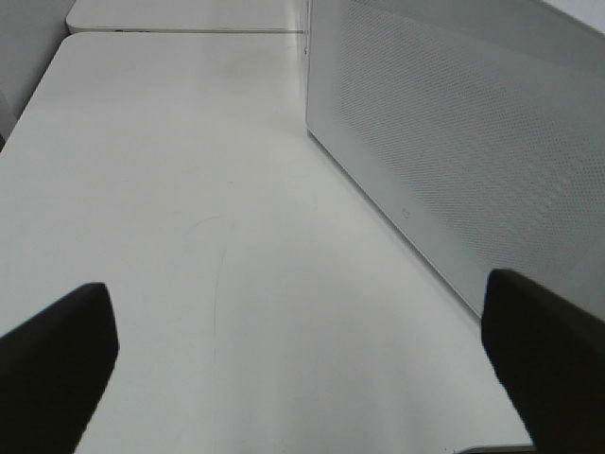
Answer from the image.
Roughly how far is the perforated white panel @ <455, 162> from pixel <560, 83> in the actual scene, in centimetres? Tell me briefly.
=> The distance of the perforated white panel @ <455, 162> from pixel <560, 83> is about 10.4 cm.
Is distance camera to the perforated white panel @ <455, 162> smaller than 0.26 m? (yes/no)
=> no
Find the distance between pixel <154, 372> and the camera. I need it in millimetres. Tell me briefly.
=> From the viewpoint of this photo, pixel <154, 372> is 364 mm away.
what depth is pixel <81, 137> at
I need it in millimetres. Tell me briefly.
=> The z-distance from the camera to pixel <81, 137> is 543 mm.
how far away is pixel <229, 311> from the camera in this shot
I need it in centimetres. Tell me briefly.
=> The z-distance from the camera to pixel <229, 311> is 39.9 cm.
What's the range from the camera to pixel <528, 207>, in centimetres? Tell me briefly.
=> In camera coordinates, pixel <528, 207> has a depth of 30.0 cm.
